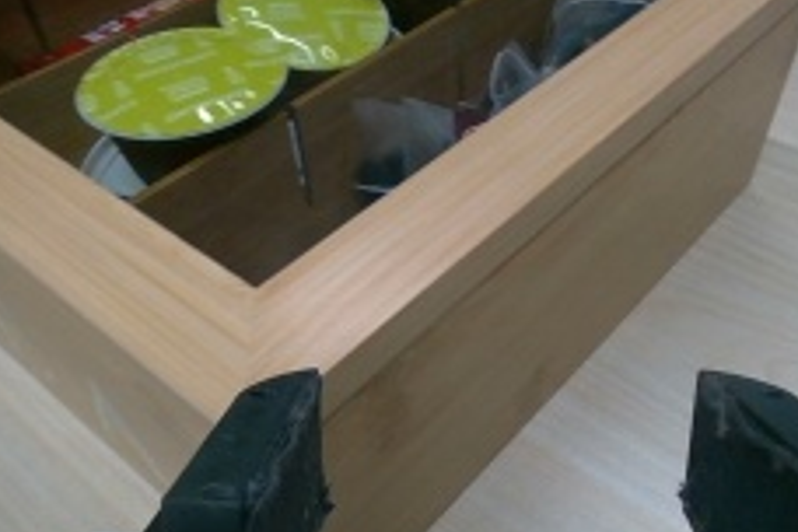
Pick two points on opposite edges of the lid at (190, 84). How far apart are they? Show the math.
Physical size ≈ 5.2 cm
Edge pixels: (82, 84), (281, 84)
Apparent size = 281 − 82 = 199 px
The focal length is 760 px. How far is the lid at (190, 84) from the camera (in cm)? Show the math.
Depth = focal length × physical size / apparent size = 760 × 5.2 / 199 = 19.9 cm
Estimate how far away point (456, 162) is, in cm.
16.1
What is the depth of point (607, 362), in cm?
23.8
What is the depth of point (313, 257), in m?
0.143
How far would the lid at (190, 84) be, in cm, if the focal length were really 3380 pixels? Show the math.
Depth = focal length × physical size / apparent size = 3380 × 5.2 / 199 = 88.3 cm
